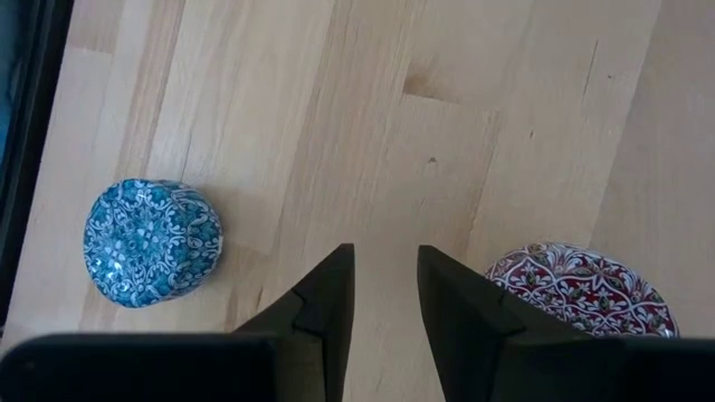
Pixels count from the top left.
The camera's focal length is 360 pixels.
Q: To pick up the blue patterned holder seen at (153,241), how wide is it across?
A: approximately 2.5 inches
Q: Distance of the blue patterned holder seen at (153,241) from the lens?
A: approximately 6.4 inches
